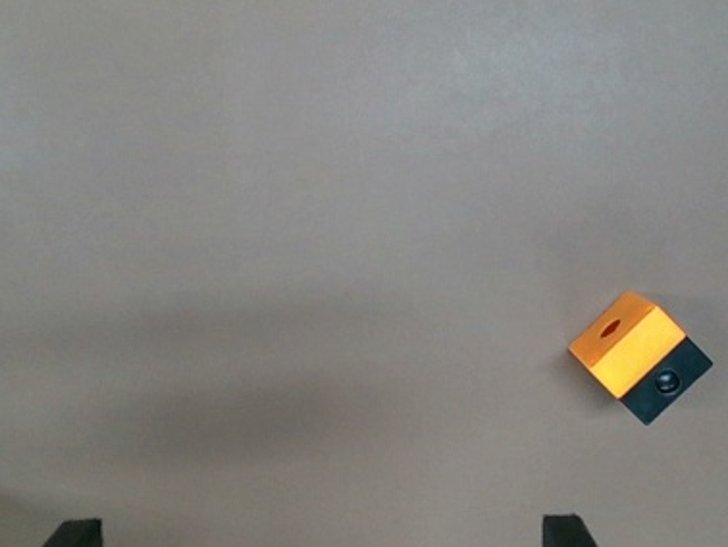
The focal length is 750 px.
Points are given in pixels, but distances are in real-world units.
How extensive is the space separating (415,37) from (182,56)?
0.638 ft

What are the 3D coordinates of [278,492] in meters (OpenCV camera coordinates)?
(-0.077, 0.196, 0.672)

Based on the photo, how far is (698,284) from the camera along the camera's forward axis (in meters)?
0.628

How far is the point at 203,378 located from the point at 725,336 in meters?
0.453

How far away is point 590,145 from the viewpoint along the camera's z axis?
61.5cm

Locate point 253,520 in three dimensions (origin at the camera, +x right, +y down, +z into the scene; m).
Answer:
(-0.100, 0.223, 0.677)

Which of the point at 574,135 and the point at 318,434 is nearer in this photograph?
the point at 574,135

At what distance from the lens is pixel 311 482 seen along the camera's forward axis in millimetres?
670

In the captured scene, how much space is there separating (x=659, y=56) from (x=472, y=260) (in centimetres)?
22.6

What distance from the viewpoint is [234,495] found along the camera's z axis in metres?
0.675

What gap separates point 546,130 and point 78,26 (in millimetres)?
400

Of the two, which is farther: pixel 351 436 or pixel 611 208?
pixel 351 436

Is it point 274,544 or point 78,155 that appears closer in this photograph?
point 78,155

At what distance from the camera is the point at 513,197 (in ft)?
2.047

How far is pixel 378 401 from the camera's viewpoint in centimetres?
65.6

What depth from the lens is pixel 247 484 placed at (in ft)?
2.205

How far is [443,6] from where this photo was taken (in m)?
0.603

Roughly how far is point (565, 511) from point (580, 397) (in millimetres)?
106

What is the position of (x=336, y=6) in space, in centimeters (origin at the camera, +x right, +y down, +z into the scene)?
(-2.3, -21.9, 60.7)

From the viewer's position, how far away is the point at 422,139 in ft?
2.035

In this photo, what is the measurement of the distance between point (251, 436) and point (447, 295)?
214 millimetres
